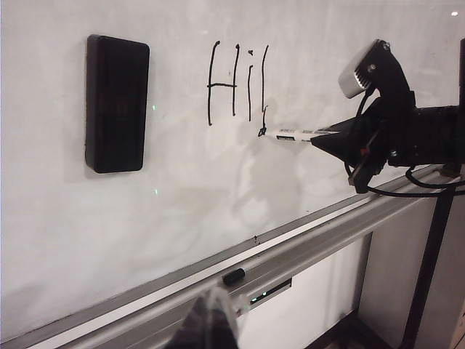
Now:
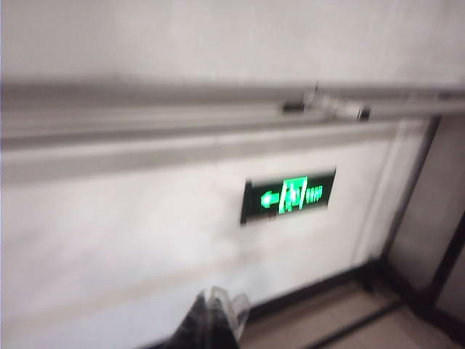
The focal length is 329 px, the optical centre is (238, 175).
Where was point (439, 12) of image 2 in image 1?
hidden
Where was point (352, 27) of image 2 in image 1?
[281, 185]
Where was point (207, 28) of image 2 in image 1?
[131, 249]
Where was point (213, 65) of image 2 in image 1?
[144, 274]
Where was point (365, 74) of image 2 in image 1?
[302, 213]
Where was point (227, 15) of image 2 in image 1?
[152, 229]
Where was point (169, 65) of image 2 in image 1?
[94, 296]
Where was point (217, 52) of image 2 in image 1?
[146, 262]
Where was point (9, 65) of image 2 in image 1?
out of view
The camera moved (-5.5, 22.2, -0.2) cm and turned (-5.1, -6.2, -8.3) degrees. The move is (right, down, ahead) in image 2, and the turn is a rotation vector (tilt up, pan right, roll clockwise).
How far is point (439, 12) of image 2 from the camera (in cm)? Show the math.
Match in image 1: hidden, so can't triangulate
Estimated depth ≈ 62.6 cm
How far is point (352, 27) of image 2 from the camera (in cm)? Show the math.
Match in image 1: (281, 185)
Lens distortion: small
Without the rotation = (281, 185) rotated by (5.1, 6.2, 8.3) degrees = (318, 165)
Parallax in y = 165 - 27 = 138 px
Pixels from centre = 165 - 175 = -10 px
Depth = (focal length · move down - pixels from centre · move ahead) / parallax = (329 · 22.2 - (-10) · (-0.2)) / 138 = (7303.8 - 2) / 138 = 7301.8 / 138 = 52.9 cm
